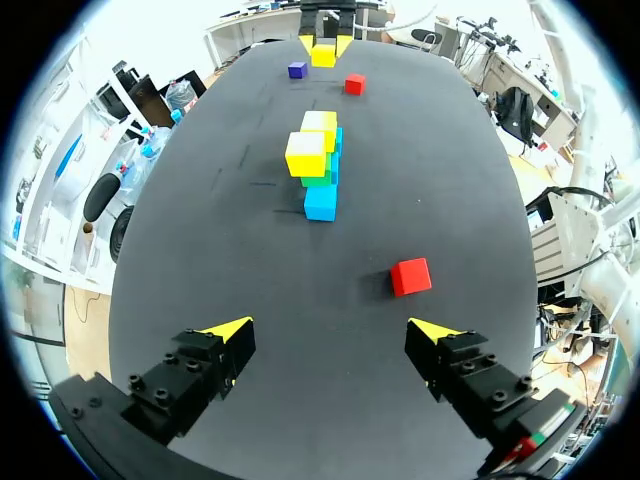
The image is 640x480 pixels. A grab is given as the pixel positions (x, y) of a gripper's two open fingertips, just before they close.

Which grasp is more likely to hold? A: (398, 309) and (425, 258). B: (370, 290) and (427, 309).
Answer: A

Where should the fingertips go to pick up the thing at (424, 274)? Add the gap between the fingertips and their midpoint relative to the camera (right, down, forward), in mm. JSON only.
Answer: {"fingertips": [[378, 284], [433, 274]], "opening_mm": 64, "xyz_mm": [81, 36, 206]}

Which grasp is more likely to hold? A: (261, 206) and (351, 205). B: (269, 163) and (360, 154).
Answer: B

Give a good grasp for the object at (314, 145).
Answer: [[282, 160], [345, 160]]

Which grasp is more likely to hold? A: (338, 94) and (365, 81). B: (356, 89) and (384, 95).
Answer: A

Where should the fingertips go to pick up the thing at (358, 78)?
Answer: [[342, 85], [369, 91]]

